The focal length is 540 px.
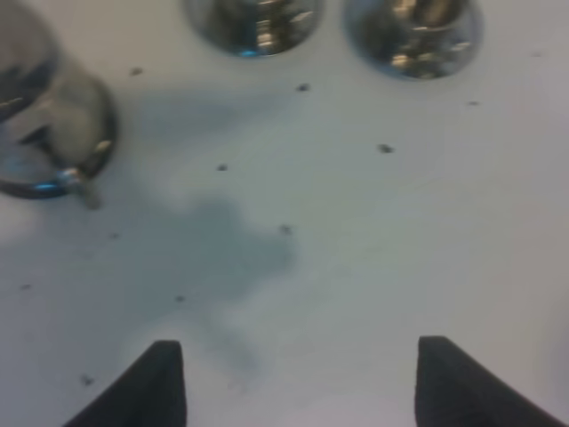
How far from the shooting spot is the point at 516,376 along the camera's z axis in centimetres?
34.6

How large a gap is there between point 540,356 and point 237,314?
196 mm

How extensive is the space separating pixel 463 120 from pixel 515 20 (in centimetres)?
9.0

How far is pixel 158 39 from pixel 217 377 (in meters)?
0.23

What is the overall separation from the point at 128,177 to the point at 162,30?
0.350 feet

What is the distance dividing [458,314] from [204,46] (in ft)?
0.81

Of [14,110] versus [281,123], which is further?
[281,123]

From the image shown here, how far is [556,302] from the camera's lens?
14.06 inches

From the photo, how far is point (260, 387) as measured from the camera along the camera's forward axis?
33.2 cm

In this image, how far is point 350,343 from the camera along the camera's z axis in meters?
0.34

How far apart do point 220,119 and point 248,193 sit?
5.5 centimetres

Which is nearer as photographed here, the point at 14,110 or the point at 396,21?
the point at 14,110

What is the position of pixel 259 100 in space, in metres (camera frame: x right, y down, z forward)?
(-0.017, -0.076, 0.372)

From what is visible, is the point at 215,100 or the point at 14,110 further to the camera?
the point at 215,100

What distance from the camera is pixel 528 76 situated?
390 millimetres

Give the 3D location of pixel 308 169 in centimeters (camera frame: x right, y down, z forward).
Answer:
(1.7, -2.8, 36.4)

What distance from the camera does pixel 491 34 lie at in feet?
1.30

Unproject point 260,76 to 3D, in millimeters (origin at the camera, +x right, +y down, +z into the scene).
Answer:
(-16, -93, 376)

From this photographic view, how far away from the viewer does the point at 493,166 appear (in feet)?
1.23

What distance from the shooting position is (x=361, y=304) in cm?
34.8

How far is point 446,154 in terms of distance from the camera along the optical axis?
374mm
